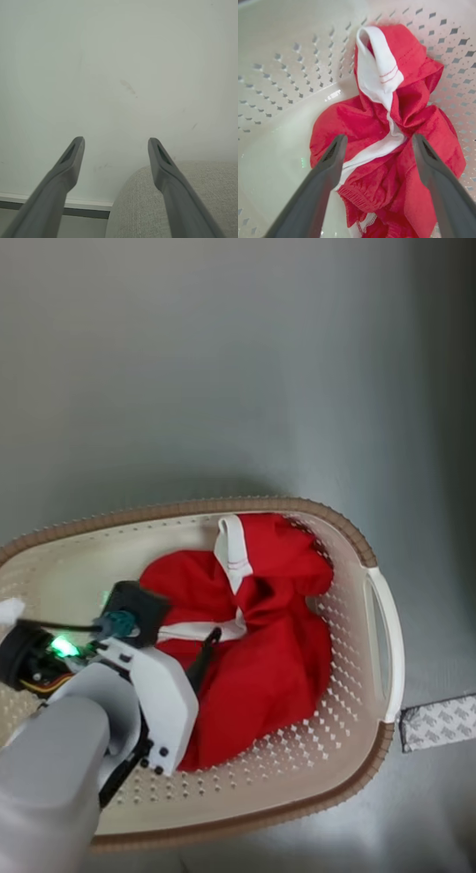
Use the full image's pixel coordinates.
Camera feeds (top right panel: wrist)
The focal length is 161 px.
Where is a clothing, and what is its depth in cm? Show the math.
Location: (365, 118)
Opposite edges: (352, 225), (430, 57)
Size in pixels = sqrt((430 - 352)^2 + (225 - 57)^2) = 185 px
Real size: about 19.7 cm
Depth = focal length * real size / size in pixels = 161 * 19.7 / 185 = 17.1 cm
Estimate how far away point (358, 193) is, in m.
0.164
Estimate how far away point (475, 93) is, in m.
0.163
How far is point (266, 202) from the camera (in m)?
0.191
